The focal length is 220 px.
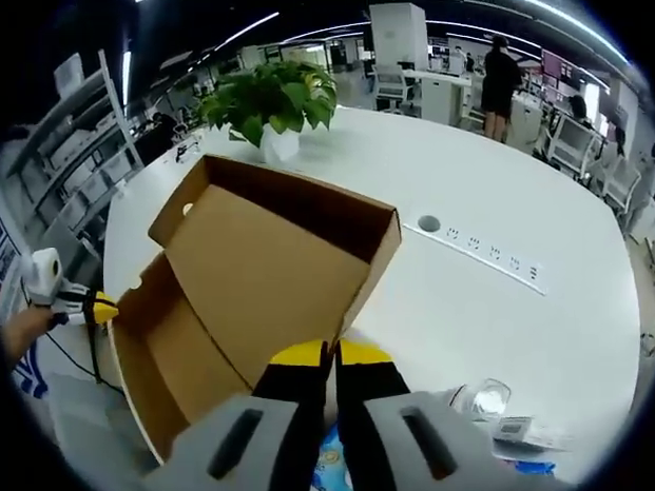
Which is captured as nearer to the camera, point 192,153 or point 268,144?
point 268,144

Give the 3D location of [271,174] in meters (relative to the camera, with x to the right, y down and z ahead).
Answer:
(-0.052, -0.067, 0.196)

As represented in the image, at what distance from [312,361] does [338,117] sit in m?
0.943

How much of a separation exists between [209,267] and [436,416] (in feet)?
0.740

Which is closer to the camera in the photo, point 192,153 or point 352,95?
point 192,153

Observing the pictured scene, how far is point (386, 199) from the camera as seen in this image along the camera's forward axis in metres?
0.413

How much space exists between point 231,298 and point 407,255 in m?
0.251

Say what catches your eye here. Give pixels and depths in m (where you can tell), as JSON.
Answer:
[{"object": "power strip", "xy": [479, 253], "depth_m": 0.296}, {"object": "clear plastic wrapper", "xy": [487, 411]}]

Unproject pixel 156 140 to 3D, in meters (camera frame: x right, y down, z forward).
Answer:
(-2.328, -1.418, 2.098)

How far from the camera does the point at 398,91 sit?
7.713 feet

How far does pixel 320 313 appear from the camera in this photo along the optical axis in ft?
0.500

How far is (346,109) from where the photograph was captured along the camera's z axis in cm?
90.5

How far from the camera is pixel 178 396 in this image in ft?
0.663

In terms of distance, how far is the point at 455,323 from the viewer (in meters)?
0.235

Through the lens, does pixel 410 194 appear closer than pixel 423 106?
Yes

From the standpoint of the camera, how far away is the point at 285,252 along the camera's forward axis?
0.187 metres

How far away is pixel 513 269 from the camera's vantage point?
0.860 ft

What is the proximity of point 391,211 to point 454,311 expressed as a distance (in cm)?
19.7
